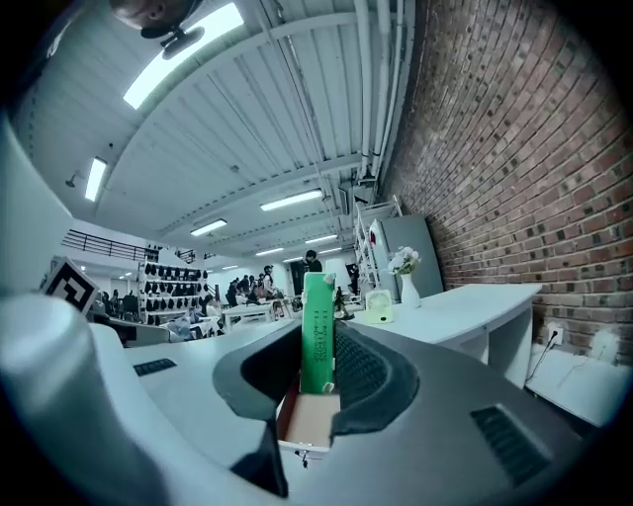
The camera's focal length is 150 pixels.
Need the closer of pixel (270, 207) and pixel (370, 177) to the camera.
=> Pixel (370, 177).
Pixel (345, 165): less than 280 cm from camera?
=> Yep.
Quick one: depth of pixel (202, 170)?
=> 186 cm.
